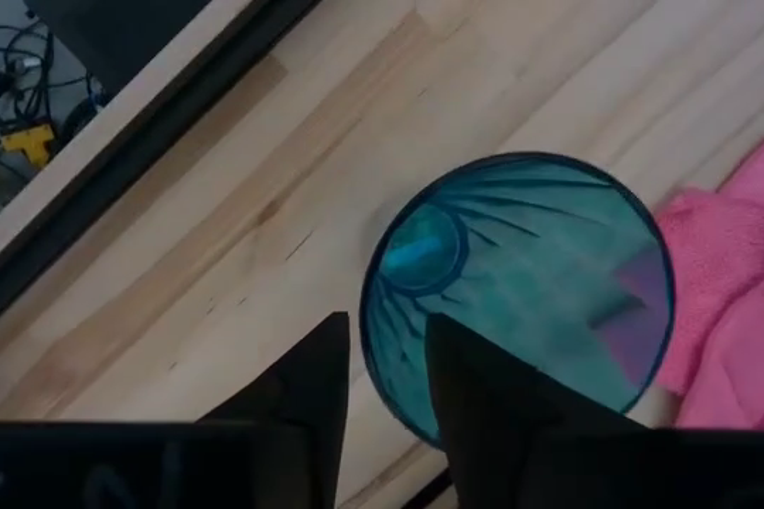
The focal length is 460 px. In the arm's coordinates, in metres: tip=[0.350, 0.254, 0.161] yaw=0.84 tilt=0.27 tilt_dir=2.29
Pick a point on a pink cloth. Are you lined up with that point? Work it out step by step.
Pink cloth: pixel (730, 368)
Where the gripper would land: (360, 266)
Offset right in the image ≈ 0.233 m
Offset up in the image ≈ -0.065 m
Image right, in the arm's axes = (cos(yaw), sin(yaw)) = (cos(0.84), sin(0.84)) = (0.667, 0.745)
Image up, in the arm's axes = (-sin(yaw), cos(yaw)) = (-0.745, 0.667)
Move = offset right × image right + offset up × image up = 0.233 × (0.667, 0.745) + (-0.065) × (-0.745, 0.667) = (0.204, 0.130) m
New position = tip + move = (0.350, 0.254) + (0.204, 0.130) = (0.554, 0.384) m
Length of the move = √(0.204² + 0.130²) = 0.242 m
Lined up (within 0.02 m)? 0.242 ≥ 0.02, so no
